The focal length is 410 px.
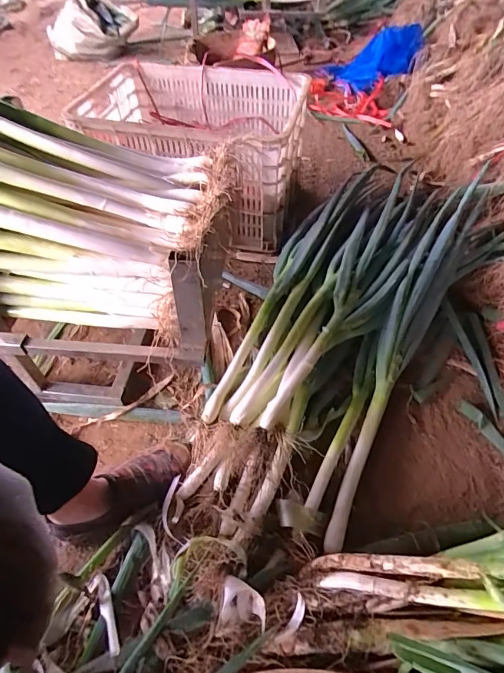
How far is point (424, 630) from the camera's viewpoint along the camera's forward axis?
468 mm

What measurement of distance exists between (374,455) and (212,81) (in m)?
0.951

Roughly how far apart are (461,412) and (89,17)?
85.87 inches

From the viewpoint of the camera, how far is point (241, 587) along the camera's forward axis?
20.56 inches

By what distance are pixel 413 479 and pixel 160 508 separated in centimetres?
41.7

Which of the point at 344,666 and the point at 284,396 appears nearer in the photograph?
the point at 344,666

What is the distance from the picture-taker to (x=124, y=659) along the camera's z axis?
19.63 inches

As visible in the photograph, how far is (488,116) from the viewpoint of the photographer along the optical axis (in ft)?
3.481

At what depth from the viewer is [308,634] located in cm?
49.3

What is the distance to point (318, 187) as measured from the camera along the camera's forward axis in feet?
3.946

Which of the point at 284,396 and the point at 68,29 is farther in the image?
the point at 68,29

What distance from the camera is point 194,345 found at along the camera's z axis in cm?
61.5

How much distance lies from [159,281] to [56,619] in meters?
0.487

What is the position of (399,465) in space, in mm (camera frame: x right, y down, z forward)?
(252, 220, 694)

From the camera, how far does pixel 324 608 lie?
0.509 meters

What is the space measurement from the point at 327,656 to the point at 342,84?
5.256ft

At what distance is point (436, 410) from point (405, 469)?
0.447 feet

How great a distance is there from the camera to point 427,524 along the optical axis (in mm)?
627

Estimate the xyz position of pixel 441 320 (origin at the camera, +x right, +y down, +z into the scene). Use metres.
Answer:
(0.398, -0.033, 0.852)

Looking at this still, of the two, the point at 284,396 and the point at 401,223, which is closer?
the point at 284,396

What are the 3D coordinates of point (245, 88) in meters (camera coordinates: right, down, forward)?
(-0.015, -0.604, 0.989)

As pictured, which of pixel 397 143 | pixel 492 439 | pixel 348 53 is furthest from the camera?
pixel 348 53

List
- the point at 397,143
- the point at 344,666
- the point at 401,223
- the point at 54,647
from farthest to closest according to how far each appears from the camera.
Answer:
1. the point at 397,143
2. the point at 401,223
3. the point at 54,647
4. the point at 344,666
